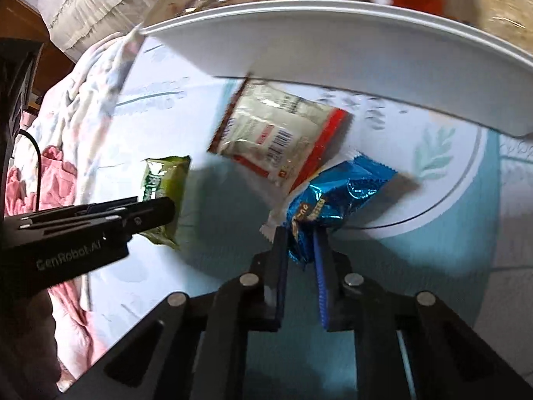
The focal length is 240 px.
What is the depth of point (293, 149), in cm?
17.2
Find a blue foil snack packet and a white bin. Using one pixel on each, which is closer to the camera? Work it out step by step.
Blue foil snack packet: at (337, 196), depth ≈ 12.5 cm
White bin: at (376, 36), depth ≈ 10.1 cm
Comparison: 10.1 < 12.5
Answer: white bin
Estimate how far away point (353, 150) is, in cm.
16.9
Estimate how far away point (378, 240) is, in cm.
15.3
